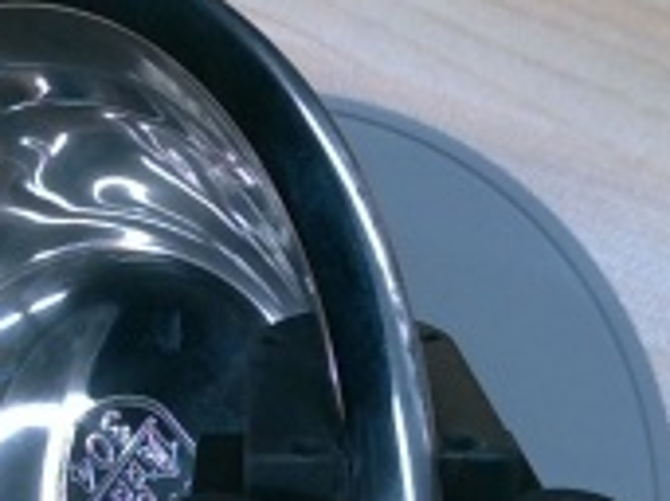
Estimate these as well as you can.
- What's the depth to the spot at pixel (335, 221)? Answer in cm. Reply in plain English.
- It's 7.4 cm away.
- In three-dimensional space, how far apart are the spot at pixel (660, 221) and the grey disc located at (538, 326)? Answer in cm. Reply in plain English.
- Around 3.1 cm, point to point.
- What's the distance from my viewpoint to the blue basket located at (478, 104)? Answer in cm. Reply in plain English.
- I can't answer that: there isn't a blue basket in the photo.
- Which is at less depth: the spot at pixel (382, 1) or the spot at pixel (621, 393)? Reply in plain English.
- the spot at pixel (621, 393)
